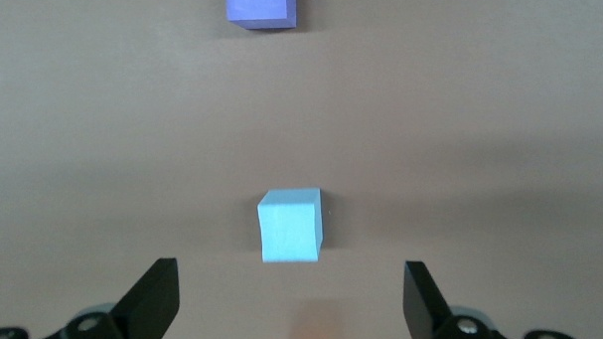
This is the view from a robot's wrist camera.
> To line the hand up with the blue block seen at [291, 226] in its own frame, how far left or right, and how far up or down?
left: 0.017m; down: 0.065m
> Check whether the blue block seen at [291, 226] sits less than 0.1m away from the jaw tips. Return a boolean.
false
